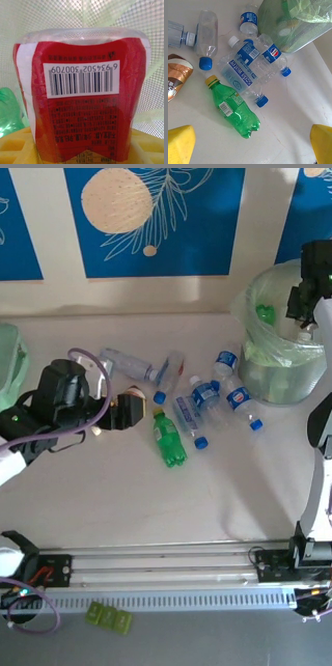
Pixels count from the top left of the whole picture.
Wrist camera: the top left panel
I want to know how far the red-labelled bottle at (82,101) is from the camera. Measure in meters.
About 0.055 metres
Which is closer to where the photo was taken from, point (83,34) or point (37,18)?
Point (83,34)
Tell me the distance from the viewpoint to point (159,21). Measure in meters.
About 0.097 metres
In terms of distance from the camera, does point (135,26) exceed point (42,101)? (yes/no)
Yes
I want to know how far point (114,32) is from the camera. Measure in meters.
About 0.053 metres
